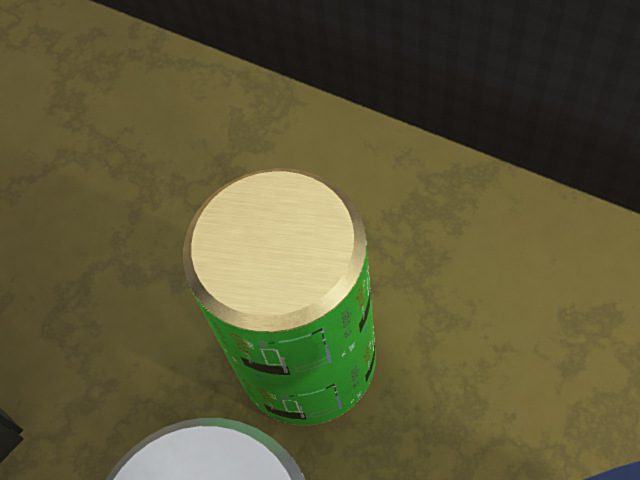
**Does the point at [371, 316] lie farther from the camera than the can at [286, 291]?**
yes

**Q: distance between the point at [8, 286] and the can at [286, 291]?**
~21.5 cm

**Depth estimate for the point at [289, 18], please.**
~63.7 cm

